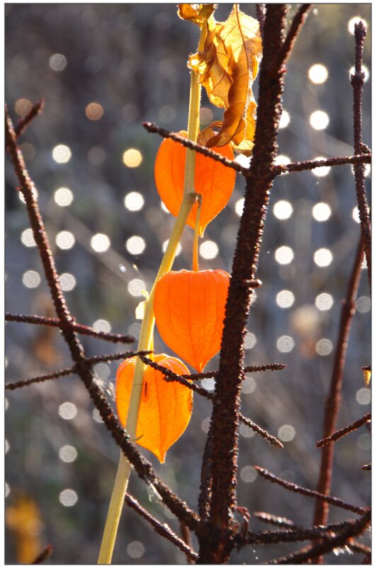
foreground pick, the small side twig located at (336, 386) vs the dried orange leaf located at (231, 76):
dried orange leaf
range to the orange physalis lantern located at (156, 403) (mm):
448
true width of the orange physalis lantern located at (156, 403) (mm):
36
the dried orange leaf located at (231, 76) length (mm):
68
the pale green stem located at (149, 322) camera range (mm):
443
width of the dried orange leaf located at (231, 76) (mm):
27
